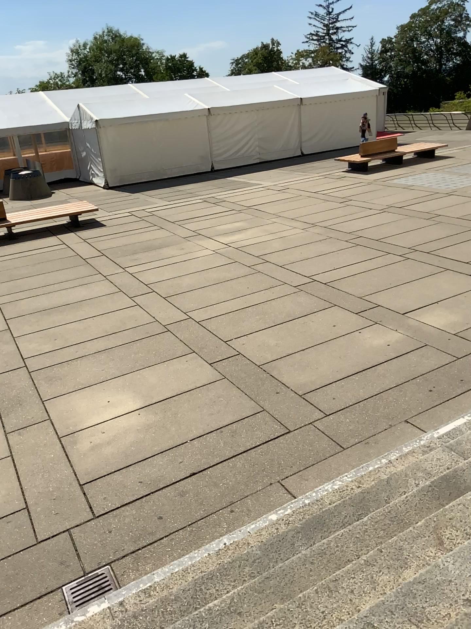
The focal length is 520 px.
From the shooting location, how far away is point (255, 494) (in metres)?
3.82

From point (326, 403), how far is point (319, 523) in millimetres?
1741

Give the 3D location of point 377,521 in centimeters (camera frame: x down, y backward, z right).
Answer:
(120, -293, 81)

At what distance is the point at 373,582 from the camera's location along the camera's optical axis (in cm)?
238

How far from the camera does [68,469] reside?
4191 mm

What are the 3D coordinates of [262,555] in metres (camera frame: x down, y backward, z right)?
(1.42, -2.98, 0.16)

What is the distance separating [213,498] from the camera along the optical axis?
12.5ft

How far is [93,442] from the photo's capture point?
4.50 meters

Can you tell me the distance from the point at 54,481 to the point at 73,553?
78 cm

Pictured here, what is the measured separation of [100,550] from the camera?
3.42m

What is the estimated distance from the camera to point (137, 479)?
13.2 ft

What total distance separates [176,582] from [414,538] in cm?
132

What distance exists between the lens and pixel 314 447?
429 cm

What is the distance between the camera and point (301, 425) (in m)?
4.57

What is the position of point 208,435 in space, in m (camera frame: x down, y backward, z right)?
(1.10, -4.52, -0.23)
